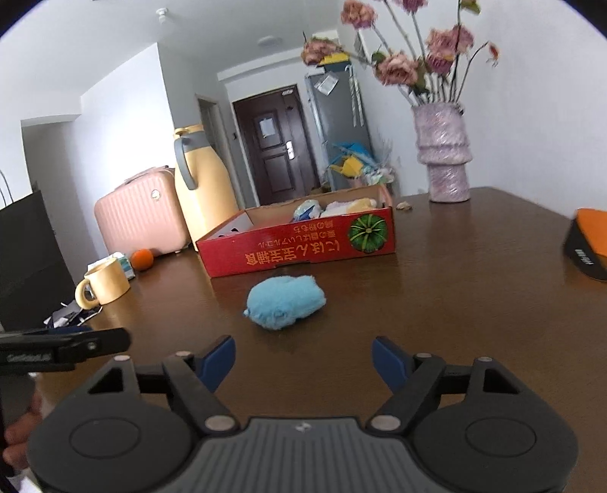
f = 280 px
[request] Of the surface at x=194, y=77 and the surface at x=302, y=74, which is a longer way from the camera?
[reply] the surface at x=302, y=74
[request] How far is the surface at x=194, y=77 away from the surface at x=409, y=321, in cm? A rough figure will do. Spell it out.
[reply] four hundred fifteen centimetres
[request] How far is the surface at x=302, y=74 away from the surface at x=338, y=270, in cm? A rough figure will do. Spell it out.
[reply] four hundred ninety centimetres
[request] What's the z-distance of the surface at x=409, y=321 from the camera, in cm? A rough figure will do. Spell it out.
[reply] twenty-six centimetres
[request] In this picture, how far from the camera is the surface at x=425, y=172, in cm? A rough figure will do. Spell it out.
[reply] one hundred thirty-five centimetres
[request] What is the true 3D distance from the surface at x=497, y=375 to the surface at x=425, y=172, in cm? A rough figure will do. Spell it out.
[reply] one hundred fifty-one centimetres
[request] am i right that the surface at x=338, y=270 is further from camera than the surface at x=315, y=137
Write 1 for yes and 0 for no.
[reply] 0
